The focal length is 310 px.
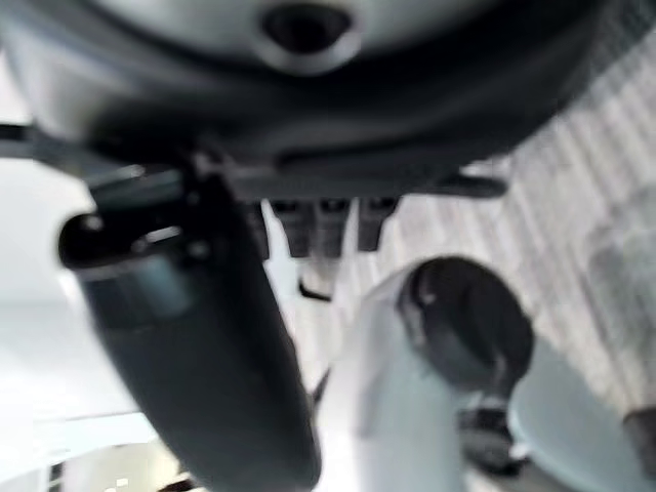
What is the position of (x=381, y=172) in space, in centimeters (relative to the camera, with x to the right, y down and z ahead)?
(1.1, -1.7, 6.3)

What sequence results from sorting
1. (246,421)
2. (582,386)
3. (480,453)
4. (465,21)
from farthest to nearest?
1. (480,453)
2. (582,386)
3. (246,421)
4. (465,21)

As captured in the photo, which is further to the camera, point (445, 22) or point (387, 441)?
point (387, 441)

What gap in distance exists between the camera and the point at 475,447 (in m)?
0.24

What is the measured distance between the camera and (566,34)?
0.04 meters

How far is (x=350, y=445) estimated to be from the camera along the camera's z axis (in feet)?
0.52

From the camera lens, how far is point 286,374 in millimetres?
65

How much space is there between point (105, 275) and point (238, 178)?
0.03 m

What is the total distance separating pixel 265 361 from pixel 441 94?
0.06 m

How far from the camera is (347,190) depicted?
0.227 feet

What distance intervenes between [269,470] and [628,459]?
24.6 centimetres

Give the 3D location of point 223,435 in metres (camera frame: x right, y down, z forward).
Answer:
(-0.021, 0.036, 0.063)

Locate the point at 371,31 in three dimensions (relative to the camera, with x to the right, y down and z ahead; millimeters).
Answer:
(6, -29, 39)

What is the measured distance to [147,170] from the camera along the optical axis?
0.159 feet

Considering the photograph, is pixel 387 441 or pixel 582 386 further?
pixel 582 386

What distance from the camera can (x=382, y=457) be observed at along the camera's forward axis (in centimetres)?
14.8

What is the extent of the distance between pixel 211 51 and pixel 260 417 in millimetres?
65

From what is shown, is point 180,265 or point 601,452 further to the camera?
point 601,452

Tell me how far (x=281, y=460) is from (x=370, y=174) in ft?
0.22

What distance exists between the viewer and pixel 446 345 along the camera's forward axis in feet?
0.52

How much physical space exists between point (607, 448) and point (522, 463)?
0.177 feet

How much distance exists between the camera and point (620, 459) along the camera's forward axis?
183mm

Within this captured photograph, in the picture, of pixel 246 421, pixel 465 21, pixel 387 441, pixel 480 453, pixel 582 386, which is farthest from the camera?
pixel 480 453
